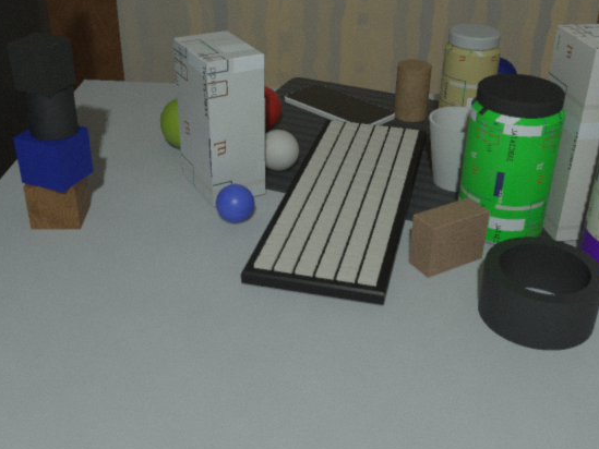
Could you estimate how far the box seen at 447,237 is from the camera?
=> 69.7 cm.
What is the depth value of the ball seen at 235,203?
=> Somewhere near 76.5 cm.
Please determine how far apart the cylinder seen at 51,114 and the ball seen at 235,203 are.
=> Approximately 19.0 cm.
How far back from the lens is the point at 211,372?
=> Around 59.8 cm.
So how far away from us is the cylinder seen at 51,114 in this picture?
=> I'd estimate 71.3 cm.
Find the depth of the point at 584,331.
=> I'd say 62.4 cm.
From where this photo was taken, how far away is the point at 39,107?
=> 70.8 cm.
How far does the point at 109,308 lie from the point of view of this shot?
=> About 66.5 cm.
